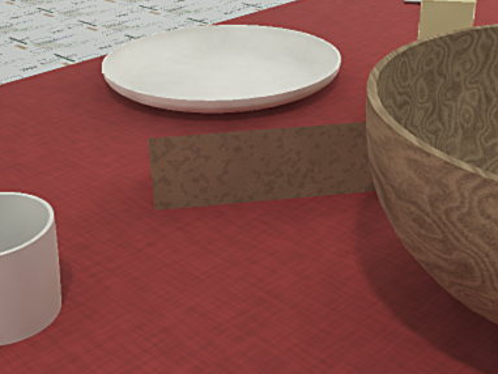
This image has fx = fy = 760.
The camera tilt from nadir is 63°.
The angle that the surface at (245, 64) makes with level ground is 0°.
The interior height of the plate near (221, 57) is 1.3 cm.
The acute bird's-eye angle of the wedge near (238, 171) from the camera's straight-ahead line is 83°.
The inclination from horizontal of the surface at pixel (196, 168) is 90°.
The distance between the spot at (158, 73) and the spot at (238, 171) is 18.2 cm.
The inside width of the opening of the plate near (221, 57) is 14.6 cm.
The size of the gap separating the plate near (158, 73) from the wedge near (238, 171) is 4.9 cm.
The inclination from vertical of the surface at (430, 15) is 0°.
